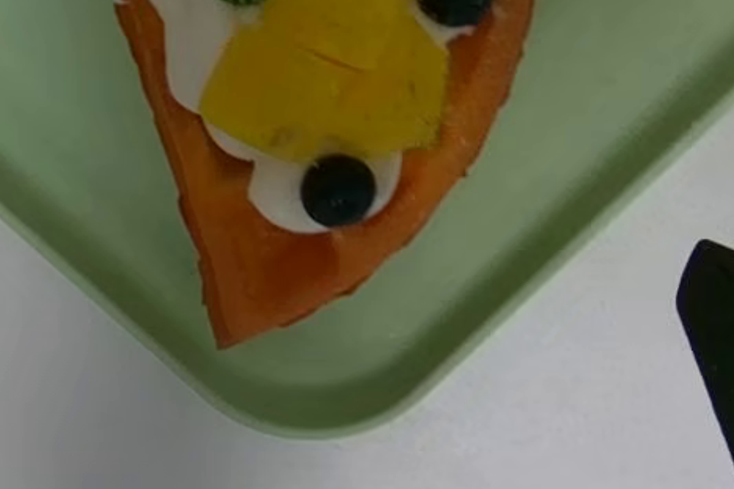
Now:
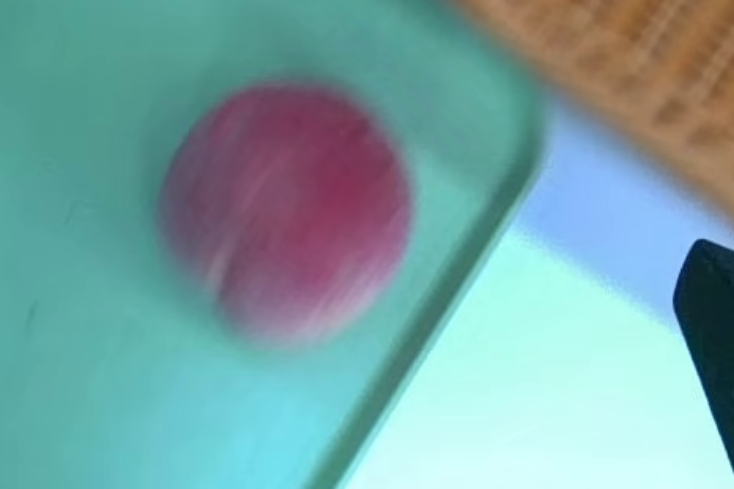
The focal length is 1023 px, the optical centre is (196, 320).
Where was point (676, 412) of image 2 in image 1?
out of view
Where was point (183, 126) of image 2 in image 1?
out of view
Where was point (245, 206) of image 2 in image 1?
out of view
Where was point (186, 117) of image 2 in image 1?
out of view
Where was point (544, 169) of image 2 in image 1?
out of view
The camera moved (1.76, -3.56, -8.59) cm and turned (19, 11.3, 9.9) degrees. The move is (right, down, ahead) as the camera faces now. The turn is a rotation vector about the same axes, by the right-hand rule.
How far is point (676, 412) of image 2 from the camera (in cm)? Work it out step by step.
Match in image 1: out of view, so can't triangulate
Depth ~ 33.6 cm
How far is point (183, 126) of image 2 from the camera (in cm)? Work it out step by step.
Match in image 1: out of view, so can't triangulate
Depth ~ 32.3 cm
